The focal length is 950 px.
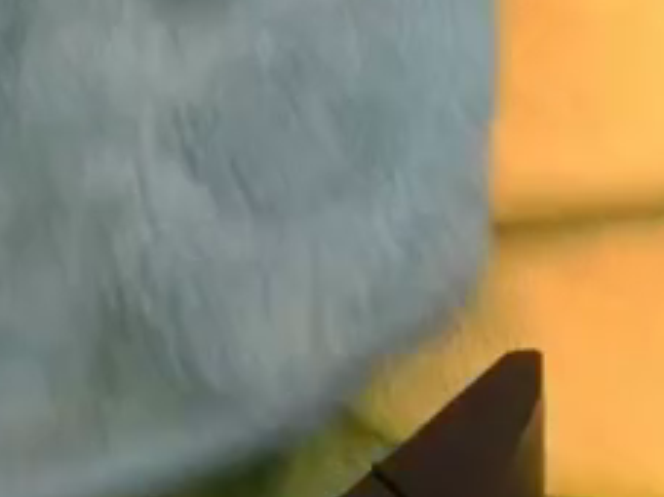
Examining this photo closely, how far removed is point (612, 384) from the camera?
16.3 cm

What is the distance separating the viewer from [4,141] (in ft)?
0.564

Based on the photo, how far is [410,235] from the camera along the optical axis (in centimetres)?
14.7

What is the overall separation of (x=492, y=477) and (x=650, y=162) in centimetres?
13.7

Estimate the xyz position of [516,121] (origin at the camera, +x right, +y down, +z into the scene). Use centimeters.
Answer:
(3.7, -2.6, 19.0)

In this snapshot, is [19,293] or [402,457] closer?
[402,457]

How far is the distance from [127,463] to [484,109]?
0.078 meters

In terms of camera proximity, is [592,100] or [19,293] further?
[592,100]

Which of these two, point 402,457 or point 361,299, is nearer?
point 402,457

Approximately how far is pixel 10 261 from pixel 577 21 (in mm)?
126

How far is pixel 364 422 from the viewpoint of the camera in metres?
0.150

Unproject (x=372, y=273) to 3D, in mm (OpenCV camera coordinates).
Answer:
(6, 4, 144)

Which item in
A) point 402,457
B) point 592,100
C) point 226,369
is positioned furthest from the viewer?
point 592,100

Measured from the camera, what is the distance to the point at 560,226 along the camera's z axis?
7.23 inches

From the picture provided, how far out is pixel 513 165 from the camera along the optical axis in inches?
7.24

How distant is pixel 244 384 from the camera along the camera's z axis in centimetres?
13.7

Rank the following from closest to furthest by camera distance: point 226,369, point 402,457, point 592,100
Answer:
point 402,457, point 226,369, point 592,100

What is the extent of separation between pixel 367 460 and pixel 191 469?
25 mm

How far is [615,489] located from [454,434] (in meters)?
0.086

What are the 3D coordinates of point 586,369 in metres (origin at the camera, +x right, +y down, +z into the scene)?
(0.045, 0.022, 0.164)

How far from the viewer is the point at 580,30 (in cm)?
20.9

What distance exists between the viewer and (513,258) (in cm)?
17.6
